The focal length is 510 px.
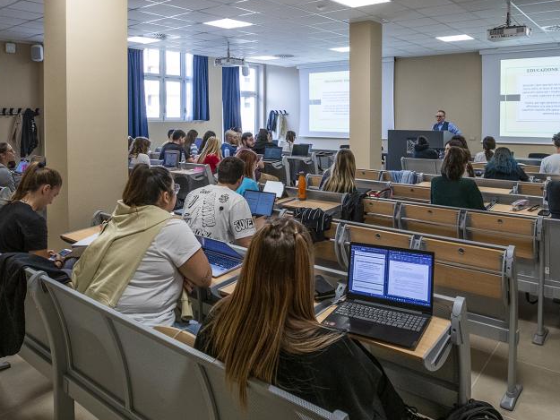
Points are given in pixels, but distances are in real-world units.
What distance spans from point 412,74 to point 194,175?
7242 millimetres

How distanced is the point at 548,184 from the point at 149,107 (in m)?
9.64

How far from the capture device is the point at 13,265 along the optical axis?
2135 mm

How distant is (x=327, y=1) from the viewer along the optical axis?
6390mm

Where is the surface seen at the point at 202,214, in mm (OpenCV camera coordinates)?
(-452, 24, 2990)

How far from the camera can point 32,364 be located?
242cm

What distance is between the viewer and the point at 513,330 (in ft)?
8.50

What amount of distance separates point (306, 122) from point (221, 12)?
7253 millimetres

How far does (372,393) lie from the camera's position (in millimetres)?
1319

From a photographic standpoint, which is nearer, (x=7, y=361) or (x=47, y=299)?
(x=47, y=299)

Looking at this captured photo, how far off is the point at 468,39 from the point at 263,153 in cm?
446

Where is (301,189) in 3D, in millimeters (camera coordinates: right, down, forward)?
(189, -186, 4504)

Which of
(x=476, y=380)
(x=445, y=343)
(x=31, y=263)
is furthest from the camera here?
(x=476, y=380)

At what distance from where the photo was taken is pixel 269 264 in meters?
1.35

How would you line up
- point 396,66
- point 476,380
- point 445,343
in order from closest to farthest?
point 445,343, point 476,380, point 396,66

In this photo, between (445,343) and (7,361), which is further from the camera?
(7,361)

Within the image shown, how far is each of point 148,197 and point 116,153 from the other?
2197 millimetres

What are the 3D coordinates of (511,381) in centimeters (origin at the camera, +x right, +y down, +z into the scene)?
(121, 89, 270)

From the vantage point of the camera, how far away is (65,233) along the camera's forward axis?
152 inches

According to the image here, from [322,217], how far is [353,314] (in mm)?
1344

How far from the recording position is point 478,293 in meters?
2.63

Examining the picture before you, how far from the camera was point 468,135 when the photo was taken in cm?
1128
